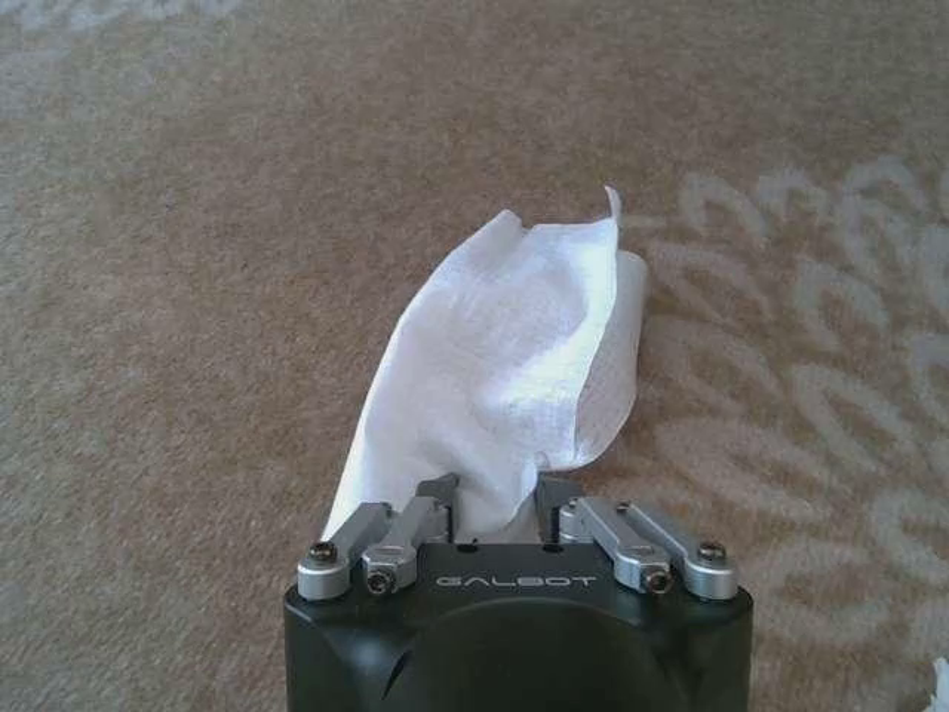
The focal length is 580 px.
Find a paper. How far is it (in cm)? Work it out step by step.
Position in the image: (504, 356)
Edge pixels: (391, 338), (629, 414)
Span in pixels = √((629 - 391)² + (414 - 338)²) = 250 px
Real span ≈ 10.0 cm
Depth = focal length · real span / span in pixels = 580 · 10.0 / 250 = 23.2 cm
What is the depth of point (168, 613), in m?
0.21
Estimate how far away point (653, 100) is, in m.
0.34
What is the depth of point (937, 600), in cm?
20.1
